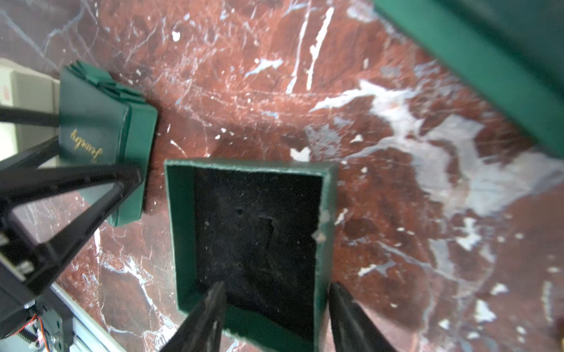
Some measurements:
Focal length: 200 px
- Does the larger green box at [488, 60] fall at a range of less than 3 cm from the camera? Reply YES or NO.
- NO
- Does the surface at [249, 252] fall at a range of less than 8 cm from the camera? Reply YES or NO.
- NO
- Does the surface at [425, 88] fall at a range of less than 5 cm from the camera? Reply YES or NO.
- NO
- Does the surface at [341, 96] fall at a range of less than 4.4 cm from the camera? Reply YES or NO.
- NO
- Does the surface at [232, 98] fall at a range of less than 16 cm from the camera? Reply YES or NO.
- YES
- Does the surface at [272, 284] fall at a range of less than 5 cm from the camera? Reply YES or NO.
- NO
